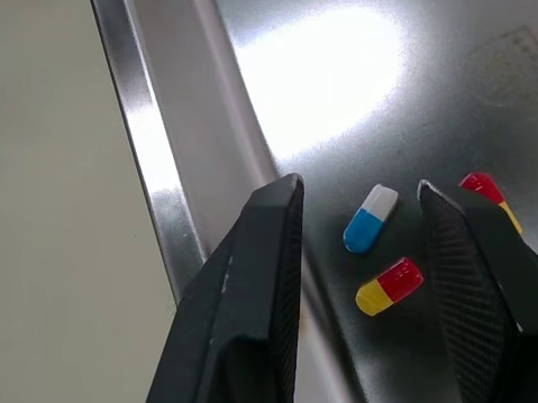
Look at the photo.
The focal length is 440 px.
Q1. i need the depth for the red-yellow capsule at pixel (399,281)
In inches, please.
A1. 4.5 in

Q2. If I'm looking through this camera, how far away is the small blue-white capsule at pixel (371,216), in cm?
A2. 12.1 cm

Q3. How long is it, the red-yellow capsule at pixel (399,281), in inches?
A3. 0.7 in

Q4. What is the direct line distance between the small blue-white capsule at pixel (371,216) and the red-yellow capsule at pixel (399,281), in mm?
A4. 19 mm

